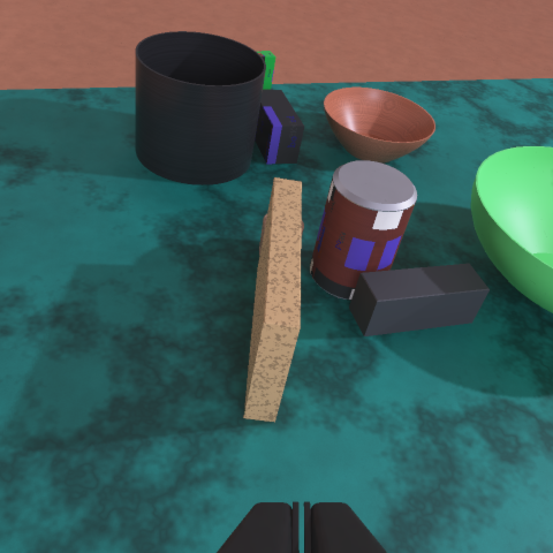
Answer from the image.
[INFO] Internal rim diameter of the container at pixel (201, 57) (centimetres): 13.2 centimetres
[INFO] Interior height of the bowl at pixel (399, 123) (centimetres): 4.8 centimetres
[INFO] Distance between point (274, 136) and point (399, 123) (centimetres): 20.4 centimetres
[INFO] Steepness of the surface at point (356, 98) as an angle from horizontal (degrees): 61 degrees
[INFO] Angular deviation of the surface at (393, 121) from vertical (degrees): 39 degrees
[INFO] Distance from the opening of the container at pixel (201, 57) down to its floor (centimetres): 10.8 centimetres
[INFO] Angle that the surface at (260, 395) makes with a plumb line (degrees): 0 degrees
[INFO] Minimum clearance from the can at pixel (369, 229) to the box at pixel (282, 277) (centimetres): 2.7 centimetres
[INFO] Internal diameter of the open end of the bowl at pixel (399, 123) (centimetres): 13.9 centimetres
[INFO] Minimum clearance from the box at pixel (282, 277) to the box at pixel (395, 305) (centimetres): 6.3 centimetres
